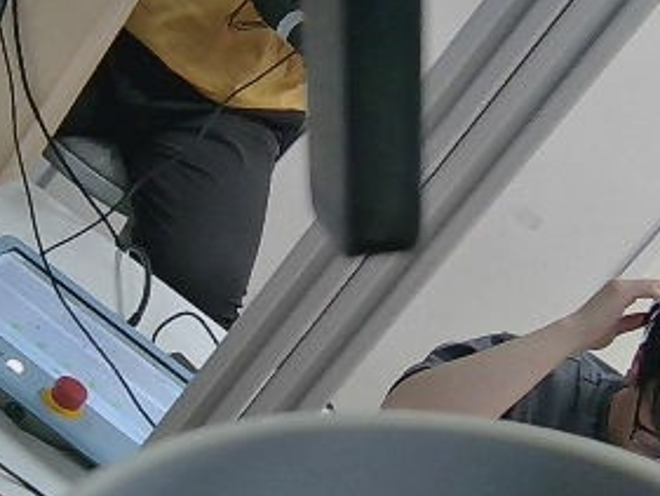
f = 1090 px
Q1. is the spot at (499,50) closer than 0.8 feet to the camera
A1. Nope.

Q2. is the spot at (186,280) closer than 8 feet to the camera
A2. Yep.

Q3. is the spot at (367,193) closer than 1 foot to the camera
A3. Yep.

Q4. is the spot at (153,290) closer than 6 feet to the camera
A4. Yep.

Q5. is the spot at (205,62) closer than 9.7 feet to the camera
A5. Yep.

